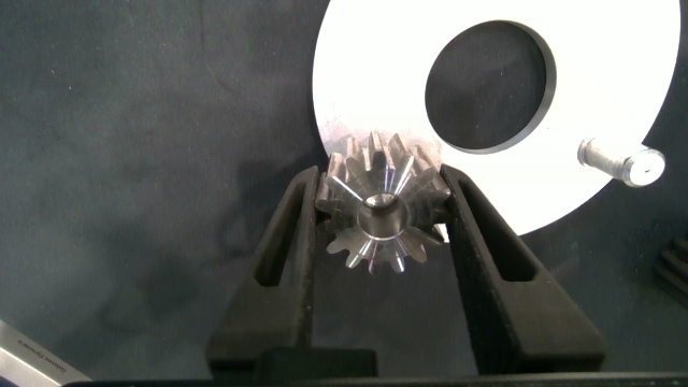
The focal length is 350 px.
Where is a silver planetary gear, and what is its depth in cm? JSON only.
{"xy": [383, 189], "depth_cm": 10.1}
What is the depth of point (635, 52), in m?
0.128
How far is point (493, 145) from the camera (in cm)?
14.8
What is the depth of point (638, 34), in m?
0.125
